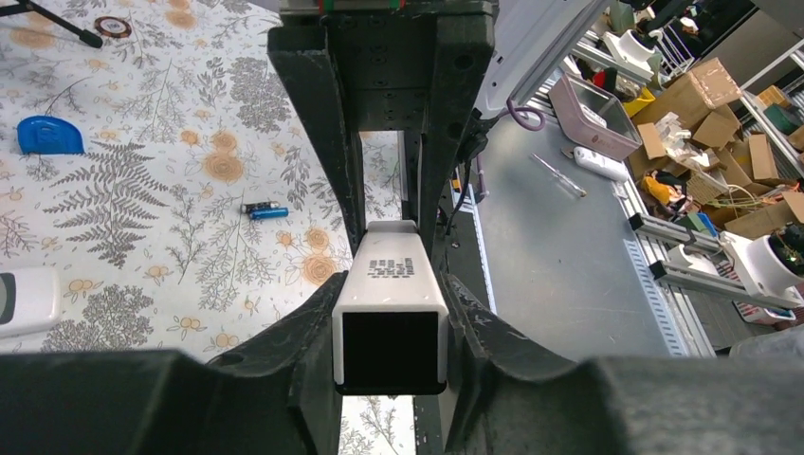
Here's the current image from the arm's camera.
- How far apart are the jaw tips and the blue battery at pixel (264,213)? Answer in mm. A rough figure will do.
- 358 mm.
